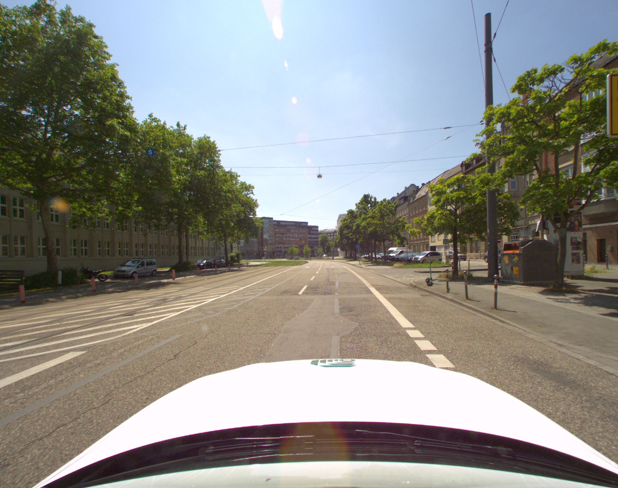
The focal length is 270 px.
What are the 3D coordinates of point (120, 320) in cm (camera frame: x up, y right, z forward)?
(-185, -456, 699)

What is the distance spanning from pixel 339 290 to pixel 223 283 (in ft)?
26.1

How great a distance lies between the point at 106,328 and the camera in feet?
20.8

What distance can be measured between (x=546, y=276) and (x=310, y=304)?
9.37m

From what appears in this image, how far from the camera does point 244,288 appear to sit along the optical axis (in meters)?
13.1

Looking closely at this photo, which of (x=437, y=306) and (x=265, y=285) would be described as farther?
(x=265, y=285)

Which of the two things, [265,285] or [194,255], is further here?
[194,255]

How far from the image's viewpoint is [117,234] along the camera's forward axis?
39.5 meters

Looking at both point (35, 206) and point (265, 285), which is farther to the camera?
point (35, 206)

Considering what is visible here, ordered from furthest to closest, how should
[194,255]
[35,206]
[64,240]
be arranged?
[194,255], [64,240], [35,206]

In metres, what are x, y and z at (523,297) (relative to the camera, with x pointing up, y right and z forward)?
(-1.60, 6.55, 7.81)

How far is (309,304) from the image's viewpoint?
8470 mm

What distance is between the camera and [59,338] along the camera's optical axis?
5557 mm

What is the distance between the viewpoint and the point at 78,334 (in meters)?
5.79

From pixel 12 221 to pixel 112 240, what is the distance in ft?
37.3

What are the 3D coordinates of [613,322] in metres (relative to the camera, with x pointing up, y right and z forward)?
(-1.53, 6.08, 4.97)

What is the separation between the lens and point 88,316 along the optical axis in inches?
306

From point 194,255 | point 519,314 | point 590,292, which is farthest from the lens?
point 194,255

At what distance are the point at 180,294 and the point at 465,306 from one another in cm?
1075

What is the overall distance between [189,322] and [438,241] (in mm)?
58795

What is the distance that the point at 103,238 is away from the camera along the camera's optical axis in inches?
1456

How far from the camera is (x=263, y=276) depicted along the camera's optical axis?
2086cm

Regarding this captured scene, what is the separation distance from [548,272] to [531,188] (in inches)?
156
